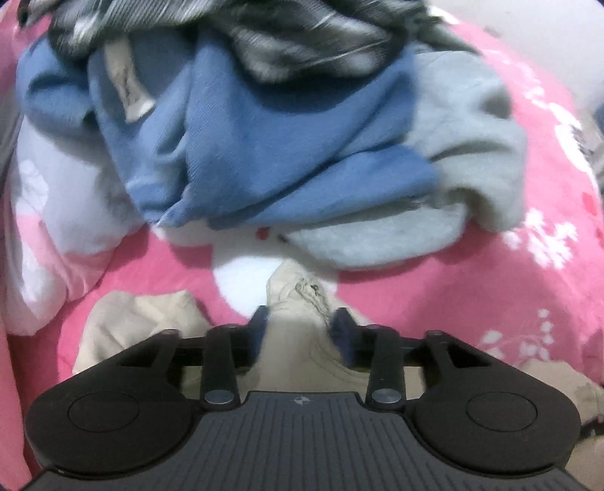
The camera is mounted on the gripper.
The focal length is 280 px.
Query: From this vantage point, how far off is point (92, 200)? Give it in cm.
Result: 17.3
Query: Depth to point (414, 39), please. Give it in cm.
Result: 21.3
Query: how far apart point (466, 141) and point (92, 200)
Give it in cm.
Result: 29.1
